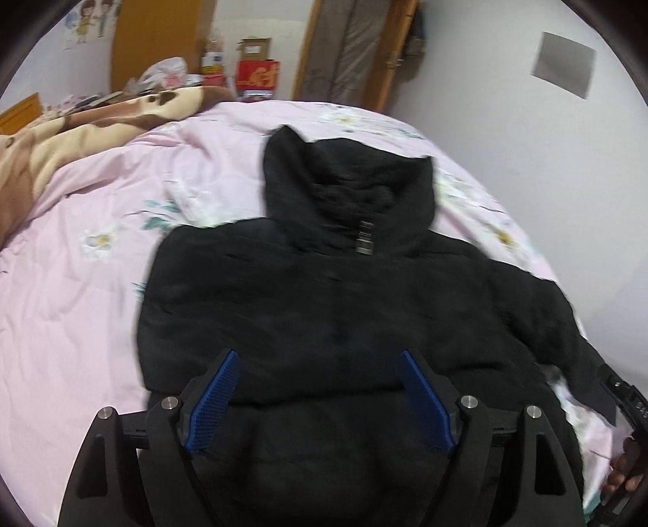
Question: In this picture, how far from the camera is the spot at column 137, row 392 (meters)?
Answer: Somewhere near 0.173m.

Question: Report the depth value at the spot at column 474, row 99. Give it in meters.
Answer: I'd say 1.060m.

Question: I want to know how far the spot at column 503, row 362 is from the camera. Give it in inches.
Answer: 9.0in, roughly.

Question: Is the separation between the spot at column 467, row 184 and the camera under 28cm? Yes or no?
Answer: no

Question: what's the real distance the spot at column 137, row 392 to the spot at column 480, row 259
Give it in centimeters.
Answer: Just about 47.9cm.

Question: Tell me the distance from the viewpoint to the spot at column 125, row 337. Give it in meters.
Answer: It's 0.199m away.

